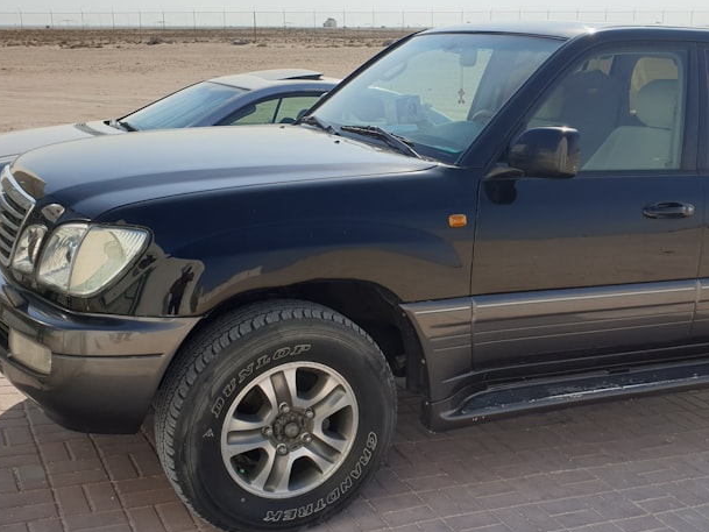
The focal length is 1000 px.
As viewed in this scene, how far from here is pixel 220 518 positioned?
149 inches

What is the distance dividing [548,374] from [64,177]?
2.18m

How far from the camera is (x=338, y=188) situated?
3.78 m

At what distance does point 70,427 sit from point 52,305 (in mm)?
489

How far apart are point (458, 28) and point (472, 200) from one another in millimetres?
1568

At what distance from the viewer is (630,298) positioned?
434 centimetres

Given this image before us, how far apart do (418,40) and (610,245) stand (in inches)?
68.8

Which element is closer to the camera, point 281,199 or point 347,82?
point 281,199

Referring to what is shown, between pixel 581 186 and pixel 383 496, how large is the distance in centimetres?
157

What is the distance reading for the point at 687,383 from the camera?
4543 millimetres

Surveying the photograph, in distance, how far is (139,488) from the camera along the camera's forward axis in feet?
13.9

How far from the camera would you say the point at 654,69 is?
4505 mm

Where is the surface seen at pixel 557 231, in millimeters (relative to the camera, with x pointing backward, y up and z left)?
(-4108, 146, -844)

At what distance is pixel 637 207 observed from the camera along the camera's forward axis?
14.0ft

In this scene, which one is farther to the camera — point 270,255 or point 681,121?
point 681,121

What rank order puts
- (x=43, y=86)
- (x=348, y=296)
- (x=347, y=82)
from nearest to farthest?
(x=348, y=296), (x=347, y=82), (x=43, y=86)

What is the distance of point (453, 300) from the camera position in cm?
398

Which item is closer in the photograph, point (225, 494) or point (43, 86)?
point (225, 494)

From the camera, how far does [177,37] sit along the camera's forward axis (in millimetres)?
73298

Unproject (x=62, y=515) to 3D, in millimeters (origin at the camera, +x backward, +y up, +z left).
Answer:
(-3973, -970, 1135)

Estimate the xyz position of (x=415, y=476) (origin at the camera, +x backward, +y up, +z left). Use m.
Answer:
(-4.49, -0.95, -0.27)

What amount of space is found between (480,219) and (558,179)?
423 millimetres

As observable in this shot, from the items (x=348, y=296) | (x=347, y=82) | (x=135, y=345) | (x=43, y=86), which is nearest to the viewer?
(x=135, y=345)
